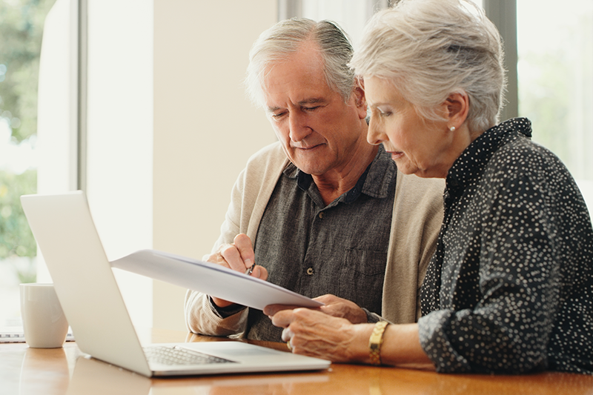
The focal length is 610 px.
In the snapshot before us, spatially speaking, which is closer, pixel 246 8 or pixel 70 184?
pixel 246 8

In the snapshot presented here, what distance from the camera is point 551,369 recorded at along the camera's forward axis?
3.23 feet

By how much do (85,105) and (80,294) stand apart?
2.65m

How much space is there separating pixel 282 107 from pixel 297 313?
0.69m

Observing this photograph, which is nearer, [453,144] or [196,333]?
[453,144]

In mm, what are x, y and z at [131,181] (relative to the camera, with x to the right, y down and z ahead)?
(-769, -76, 2850)

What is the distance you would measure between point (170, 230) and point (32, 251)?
46.9 inches

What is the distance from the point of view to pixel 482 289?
36.9 inches

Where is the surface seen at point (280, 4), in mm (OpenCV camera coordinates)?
(-73, -885, 2807)

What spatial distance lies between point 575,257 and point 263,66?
3.21ft

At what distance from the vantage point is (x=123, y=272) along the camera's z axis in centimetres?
306

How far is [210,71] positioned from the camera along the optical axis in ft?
9.10

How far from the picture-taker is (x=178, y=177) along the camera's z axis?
2686mm

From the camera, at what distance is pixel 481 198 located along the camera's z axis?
3.37ft

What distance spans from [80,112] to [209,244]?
1300mm

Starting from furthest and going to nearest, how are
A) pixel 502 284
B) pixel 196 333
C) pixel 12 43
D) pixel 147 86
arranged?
pixel 12 43 > pixel 147 86 > pixel 196 333 > pixel 502 284

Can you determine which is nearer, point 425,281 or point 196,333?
point 425,281

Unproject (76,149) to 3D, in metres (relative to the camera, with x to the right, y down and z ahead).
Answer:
(-1.24, -0.27, 3.45)

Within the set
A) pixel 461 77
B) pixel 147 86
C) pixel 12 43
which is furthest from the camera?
pixel 12 43

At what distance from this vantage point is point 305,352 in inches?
43.2

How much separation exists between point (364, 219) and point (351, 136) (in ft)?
0.78

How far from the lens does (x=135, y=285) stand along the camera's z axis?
113 inches

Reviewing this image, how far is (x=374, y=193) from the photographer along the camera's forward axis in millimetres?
1666
